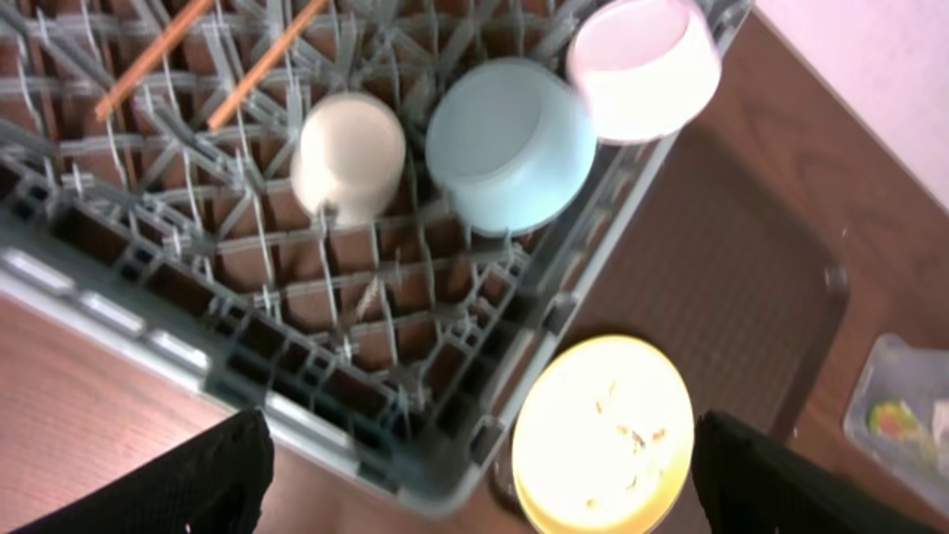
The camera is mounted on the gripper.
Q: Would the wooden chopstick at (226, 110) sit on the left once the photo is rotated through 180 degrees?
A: no
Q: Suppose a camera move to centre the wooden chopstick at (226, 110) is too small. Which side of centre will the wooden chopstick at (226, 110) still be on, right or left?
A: left
